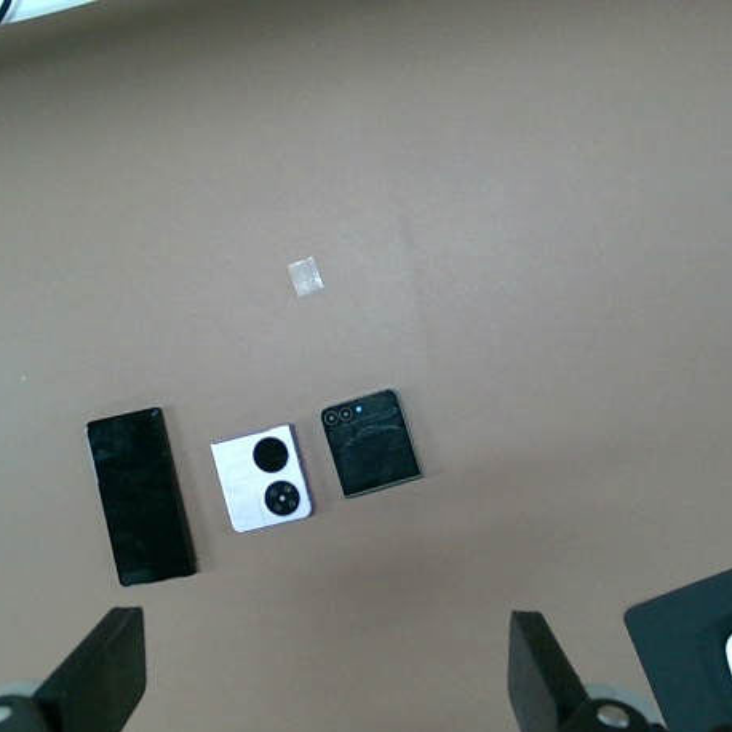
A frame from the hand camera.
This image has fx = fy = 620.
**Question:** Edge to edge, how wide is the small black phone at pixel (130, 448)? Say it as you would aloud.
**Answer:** Seven centimetres.

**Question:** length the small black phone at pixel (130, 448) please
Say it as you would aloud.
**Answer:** Fifteen centimetres.

